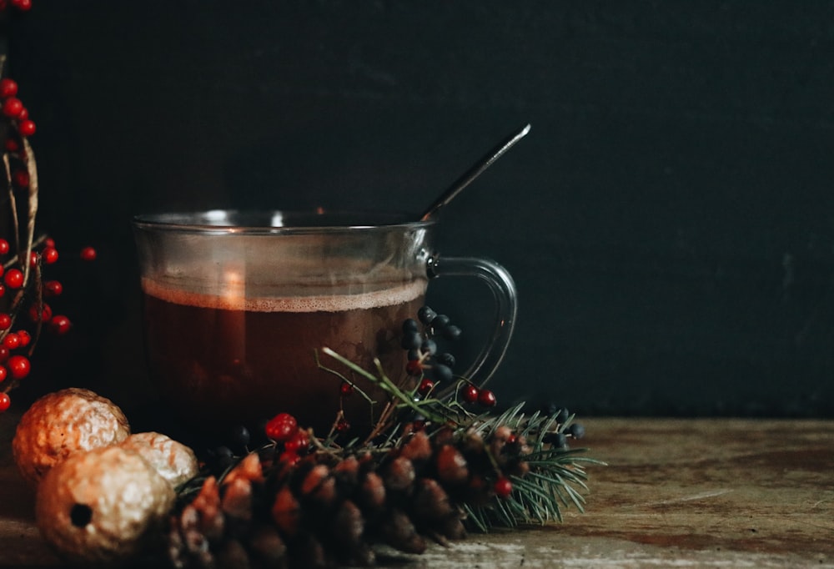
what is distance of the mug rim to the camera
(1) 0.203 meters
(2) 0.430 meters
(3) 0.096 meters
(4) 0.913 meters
2

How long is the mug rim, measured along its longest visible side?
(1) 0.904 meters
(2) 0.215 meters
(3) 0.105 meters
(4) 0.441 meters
3

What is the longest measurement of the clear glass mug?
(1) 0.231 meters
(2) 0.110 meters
2

